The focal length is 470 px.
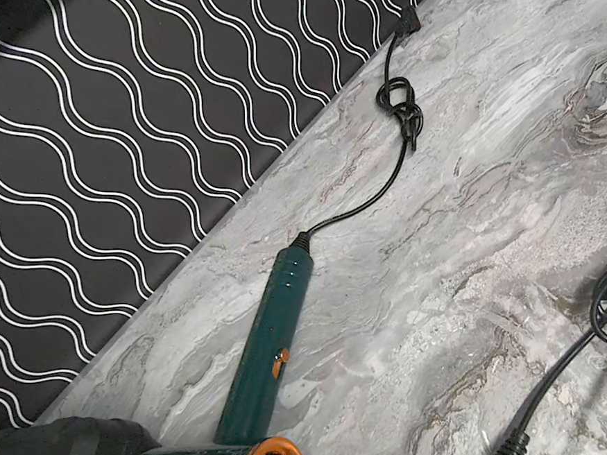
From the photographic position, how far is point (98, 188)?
1.711 feet

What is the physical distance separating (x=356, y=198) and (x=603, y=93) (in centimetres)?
24.6

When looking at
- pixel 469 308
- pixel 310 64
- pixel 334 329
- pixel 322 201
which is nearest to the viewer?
pixel 469 308

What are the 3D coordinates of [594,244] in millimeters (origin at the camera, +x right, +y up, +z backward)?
(211, -10, -303)

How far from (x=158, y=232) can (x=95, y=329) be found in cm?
11.2

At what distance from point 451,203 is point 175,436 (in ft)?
0.964

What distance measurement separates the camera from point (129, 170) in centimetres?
53.2

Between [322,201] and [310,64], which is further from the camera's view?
[310,64]

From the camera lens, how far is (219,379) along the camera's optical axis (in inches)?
16.59

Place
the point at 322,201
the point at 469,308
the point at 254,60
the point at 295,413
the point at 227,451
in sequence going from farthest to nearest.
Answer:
1. the point at 254,60
2. the point at 322,201
3. the point at 295,413
4. the point at 469,308
5. the point at 227,451

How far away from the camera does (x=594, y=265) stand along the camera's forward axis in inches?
11.58

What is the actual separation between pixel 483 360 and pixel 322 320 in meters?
0.146

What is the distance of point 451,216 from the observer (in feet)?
1.279

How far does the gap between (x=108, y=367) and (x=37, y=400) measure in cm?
9.2

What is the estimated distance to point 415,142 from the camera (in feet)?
1.521

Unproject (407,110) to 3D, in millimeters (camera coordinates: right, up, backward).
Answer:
(109, 113, -482)

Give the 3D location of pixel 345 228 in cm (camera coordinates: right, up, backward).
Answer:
(4.2, -0.1, -45.0)

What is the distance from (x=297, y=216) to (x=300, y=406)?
0.631 feet

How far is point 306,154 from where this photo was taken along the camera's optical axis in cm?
55.1

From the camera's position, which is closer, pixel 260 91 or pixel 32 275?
pixel 32 275

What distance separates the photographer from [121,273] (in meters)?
0.552

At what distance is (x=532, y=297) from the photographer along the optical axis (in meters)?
0.307

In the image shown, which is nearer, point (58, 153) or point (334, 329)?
point (334, 329)
